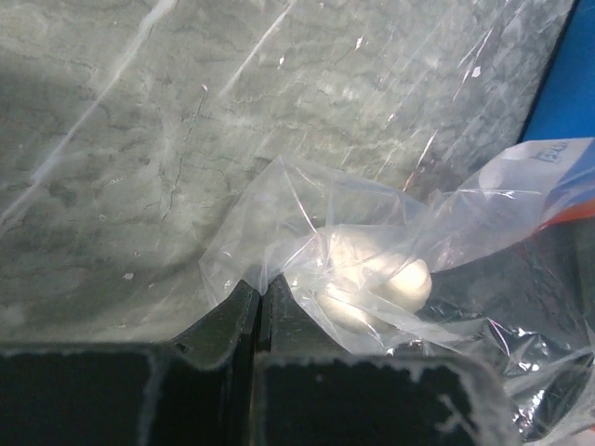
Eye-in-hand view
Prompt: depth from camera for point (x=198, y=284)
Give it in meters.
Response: 0.16 meters

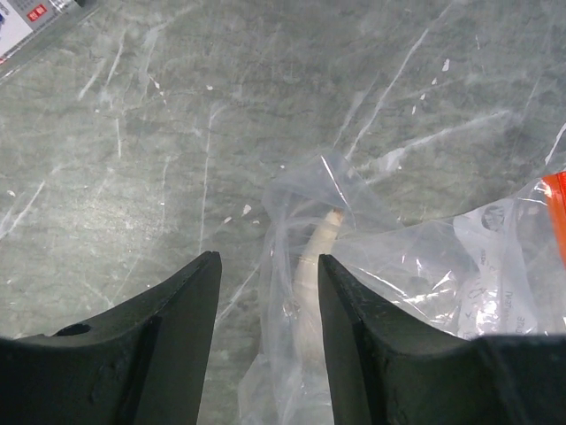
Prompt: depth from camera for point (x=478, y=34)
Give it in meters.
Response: 0.22 meters

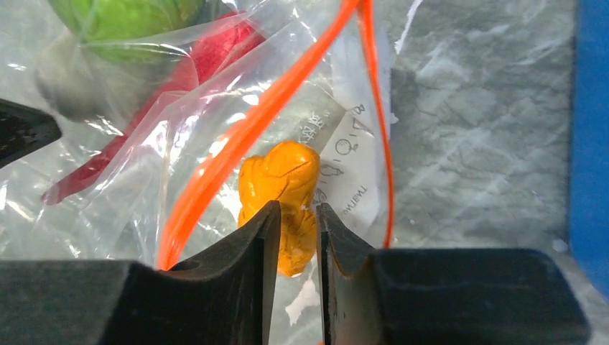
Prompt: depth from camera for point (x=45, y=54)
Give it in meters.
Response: 0.17 meters

